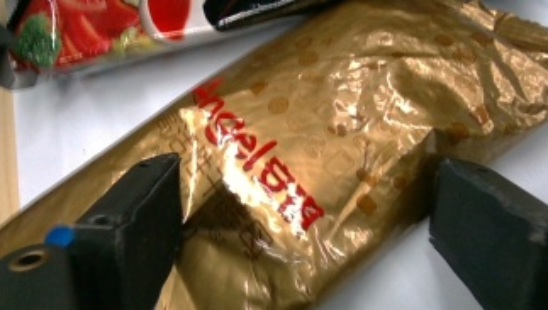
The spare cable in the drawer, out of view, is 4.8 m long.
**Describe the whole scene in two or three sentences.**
A crinkled gold foil packet with red writing lies diagonally across a white surface, with black gripper fingers at the left and right. Part of a second package, printed with pictures of food including broccoli, shows at the top left. A strip of light wood-coloured material is visible at the left edge.

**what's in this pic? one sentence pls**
A shiny gold foil packet with red lettering lies between two black gripper fingers, with part of another food-printed package behind it.

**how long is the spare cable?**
4.8 m

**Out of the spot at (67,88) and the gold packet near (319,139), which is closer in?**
The gold packet near (319,139).

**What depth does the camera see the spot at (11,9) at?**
24.7 centimeters.

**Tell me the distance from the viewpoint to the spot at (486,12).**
10.9 centimeters.

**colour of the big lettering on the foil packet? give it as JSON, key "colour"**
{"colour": "red"}

